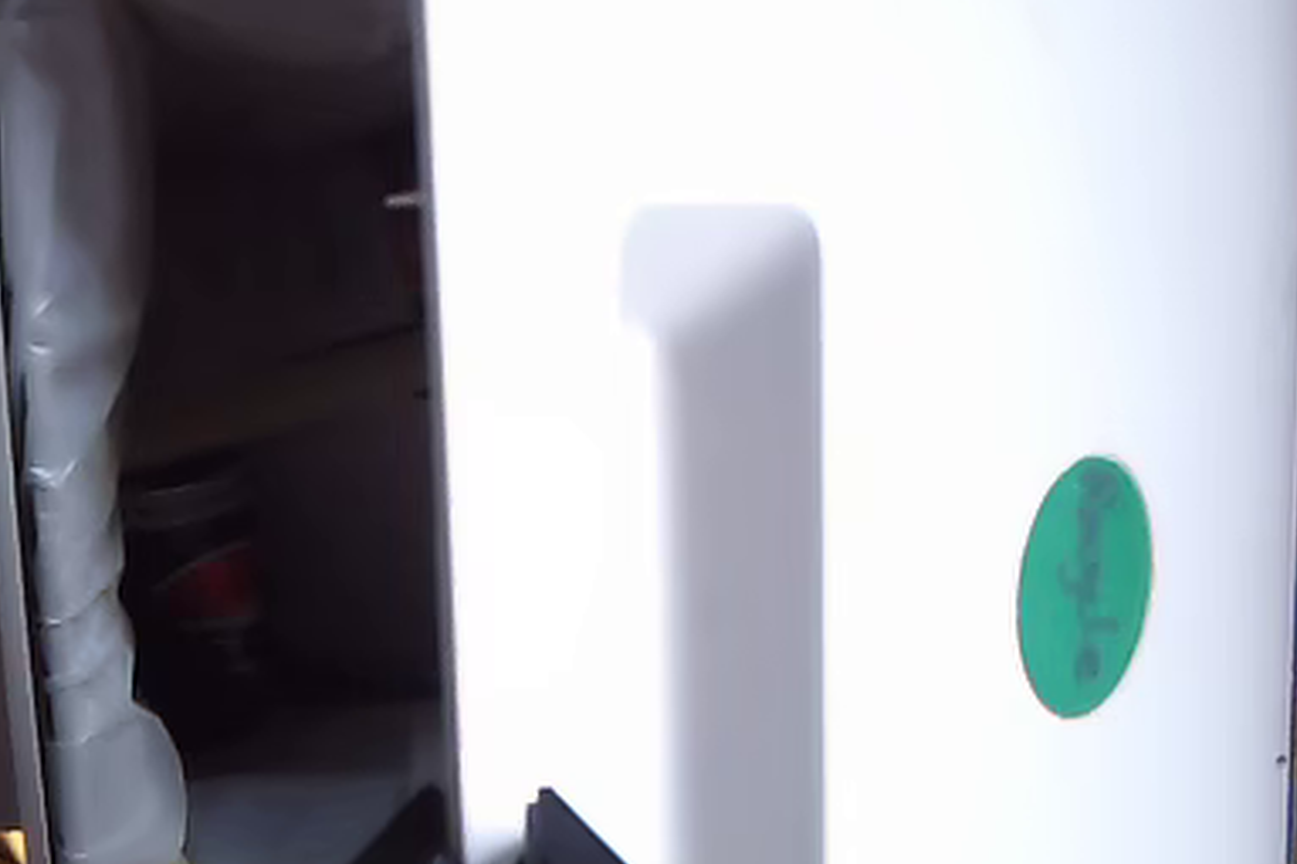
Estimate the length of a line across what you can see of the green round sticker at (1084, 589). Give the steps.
Actual size: about 3.6 cm
Opposite edges: (1070, 717), (1099, 458)
Apparent size = sqrt((1099 - 1070)^2 + (717 - 458)^2) = 261 px
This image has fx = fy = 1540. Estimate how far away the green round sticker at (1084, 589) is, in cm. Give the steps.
Distance = focal length * actual size / apparent size = 1540 * 3.6 / 261 = 21.2 cm
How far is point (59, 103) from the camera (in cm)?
24.4
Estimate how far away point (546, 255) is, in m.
0.142
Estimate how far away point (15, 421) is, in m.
0.242
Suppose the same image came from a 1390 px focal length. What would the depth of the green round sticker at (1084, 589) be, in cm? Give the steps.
Distance = focal length * actual size / apparent size = 1390 * 3.6 / 261 = 19.2 cm
